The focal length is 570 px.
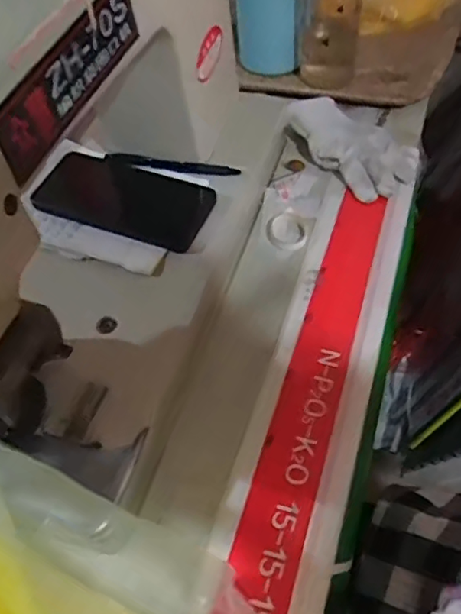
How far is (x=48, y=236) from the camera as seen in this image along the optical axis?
1.774 feet

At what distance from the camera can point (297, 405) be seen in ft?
1.576

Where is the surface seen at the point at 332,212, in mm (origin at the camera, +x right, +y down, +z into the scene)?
(108, -99, 610)

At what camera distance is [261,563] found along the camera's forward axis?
0.406 meters

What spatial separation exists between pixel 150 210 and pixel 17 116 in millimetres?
238

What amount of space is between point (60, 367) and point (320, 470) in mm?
221

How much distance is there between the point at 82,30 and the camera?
1.185 ft

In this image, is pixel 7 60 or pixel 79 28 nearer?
pixel 7 60

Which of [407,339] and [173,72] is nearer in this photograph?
[173,72]

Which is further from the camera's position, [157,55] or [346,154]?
[346,154]

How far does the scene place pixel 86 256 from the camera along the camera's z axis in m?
0.522

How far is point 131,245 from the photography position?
1.741 ft

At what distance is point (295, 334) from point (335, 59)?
1.215ft

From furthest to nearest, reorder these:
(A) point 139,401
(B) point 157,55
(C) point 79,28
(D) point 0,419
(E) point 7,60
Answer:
(B) point 157,55
(A) point 139,401
(D) point 0,419
(C) point 79,28
(E) point 7,60

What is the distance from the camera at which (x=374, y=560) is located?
1.586 ft

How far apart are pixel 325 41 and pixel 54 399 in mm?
517

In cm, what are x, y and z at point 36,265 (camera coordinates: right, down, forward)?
(-16.9, -3.5, 50.5)

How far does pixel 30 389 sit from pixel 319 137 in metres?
0.427

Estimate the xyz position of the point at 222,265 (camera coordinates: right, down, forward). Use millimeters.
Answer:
(-7, -37, 527)

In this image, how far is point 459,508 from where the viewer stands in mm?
539

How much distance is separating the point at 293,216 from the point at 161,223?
14.6 cm

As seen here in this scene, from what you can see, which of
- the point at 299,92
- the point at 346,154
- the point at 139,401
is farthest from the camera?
the point at 299,92

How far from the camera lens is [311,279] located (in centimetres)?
56.0
